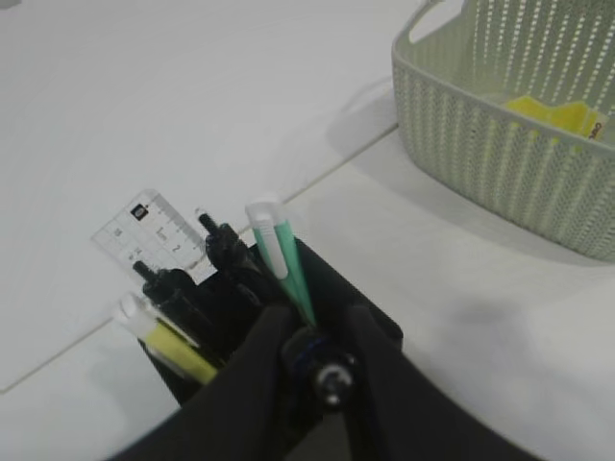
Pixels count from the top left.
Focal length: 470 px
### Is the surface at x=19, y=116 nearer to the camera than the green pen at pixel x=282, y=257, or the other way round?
the green pen at pixel x=282, y=257

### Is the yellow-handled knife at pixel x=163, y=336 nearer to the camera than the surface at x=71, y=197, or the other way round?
the yellow-handled knife at pixel x=163, y=336

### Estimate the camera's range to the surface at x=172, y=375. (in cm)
18.5 centimeters

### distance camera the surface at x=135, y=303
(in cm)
16.7 centimeters

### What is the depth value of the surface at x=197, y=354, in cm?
18.0 centimeters

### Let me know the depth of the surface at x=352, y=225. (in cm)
33.8 centimeters

